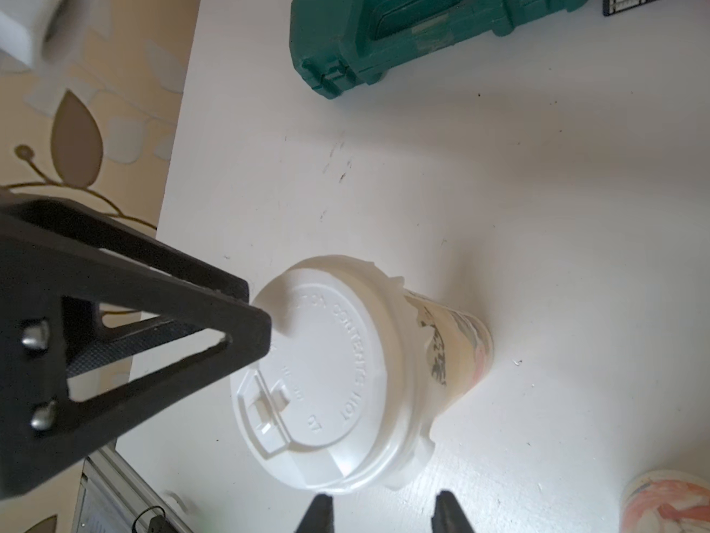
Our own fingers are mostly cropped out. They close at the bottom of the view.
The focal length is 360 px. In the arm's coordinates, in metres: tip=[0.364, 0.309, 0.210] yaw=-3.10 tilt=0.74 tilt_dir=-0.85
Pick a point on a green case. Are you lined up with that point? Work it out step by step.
Green case: at (409, 31)
Where the gripper would land, going straight down: (513, 405)
Error right in the picture ≈ -0.067 m
Error up in the picture ≈ 0.275 m
Picture right, in the arm's axes = (cos(yaw), sin(yaw)) = (cos(-3.10), sin(-3.10)) = (-0.999, -0.042)
Picture up, in the arm's axes = (-sin(yaw), cos(yaw)) = (0.042, -0.999)
Move = error right · picture right + error up · picture up = -0.067 · (-0.999, -0.042) + 0.275 · (0.042, -0.999) = (0.078, -0.272) m
New position = tip + move = (0.364, 0.309) + (0.078, -0.272) = (0.442, 0.037) m
Distance to move = √(0.078² + (-0.272)²) = 0.283 m
Lined up (within 0.02 m)? 0.283 ≥ 0.02, so no
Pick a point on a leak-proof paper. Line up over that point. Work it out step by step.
Leak-proof paper: at (412, 461)
Where the gripper would land, going straight down: (513, 405)
Error right in the picture ≈ -0.012 m
Error up in the picture ≈ -0.001 m
Picture right, in the arm's axes = (cos(yaw), sin(yaw)) = (cos(-3.10), sin(-3.10)) = (-0.999, -0.042)
Picture up, in the arm's axes = (-sin(yaw), cos(yaw)) = (0.042, -0.999)
Move = error right · picture right + error up · picture up = -0.012 · (-0.999, -0.042) + (-0.001) · (0.042, -0.999) = (0.012, 0.002) m
New position = tip + move = (0.364, 0.309) + (0.012, 0.002) = (0.376, 0.311) m
Distance to move = √(0.012² + 0.002²) = 0.012 m
Lined up before the move (within 0.02 m)? 0.012 < 0.02, so yes
